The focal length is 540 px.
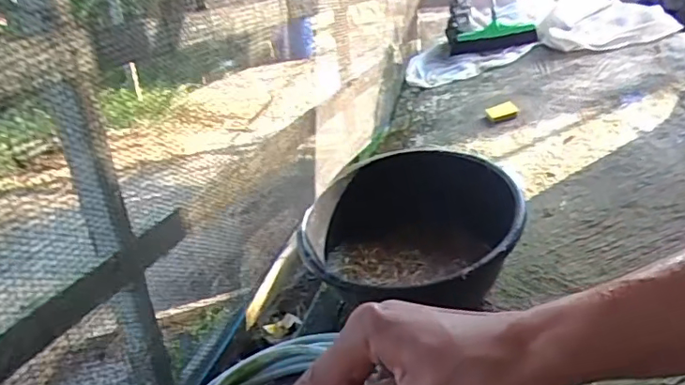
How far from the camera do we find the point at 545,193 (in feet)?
5.307

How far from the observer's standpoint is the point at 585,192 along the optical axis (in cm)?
158.0

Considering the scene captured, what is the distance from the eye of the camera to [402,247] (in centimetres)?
147.8

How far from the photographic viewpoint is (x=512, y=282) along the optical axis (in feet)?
4.480

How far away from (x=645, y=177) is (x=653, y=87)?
59.2 cm

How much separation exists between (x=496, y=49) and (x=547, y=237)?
4.394 feet

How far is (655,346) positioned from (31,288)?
32.17 inches

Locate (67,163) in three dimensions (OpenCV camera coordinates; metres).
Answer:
(-0.450, -0.047, 0.879)

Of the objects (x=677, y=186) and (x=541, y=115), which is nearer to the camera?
(x=677, y=186)

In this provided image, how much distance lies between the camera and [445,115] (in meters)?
2.168

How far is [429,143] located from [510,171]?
1.303 ft

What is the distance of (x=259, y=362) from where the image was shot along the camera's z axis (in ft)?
4.248

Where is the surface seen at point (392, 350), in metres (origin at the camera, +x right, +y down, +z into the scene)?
(0.025, 0.078, 0.265)

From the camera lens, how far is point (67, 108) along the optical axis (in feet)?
2.852

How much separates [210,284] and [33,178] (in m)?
1.112

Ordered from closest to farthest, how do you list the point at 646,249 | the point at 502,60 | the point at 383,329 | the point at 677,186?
the point at 383,329 → the point at 646,249 → the point at 677,186 → the point at 502,60

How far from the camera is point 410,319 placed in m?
0.272

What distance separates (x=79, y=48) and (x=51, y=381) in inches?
28.32

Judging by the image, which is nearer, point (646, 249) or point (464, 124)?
point (646, 249)

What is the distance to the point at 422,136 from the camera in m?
2.070

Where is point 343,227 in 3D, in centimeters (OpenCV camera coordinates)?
(0.4, 9.7, 148.1)

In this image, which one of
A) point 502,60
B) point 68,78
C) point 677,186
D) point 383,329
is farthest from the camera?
point 502,60

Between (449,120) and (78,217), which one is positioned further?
(449,120)
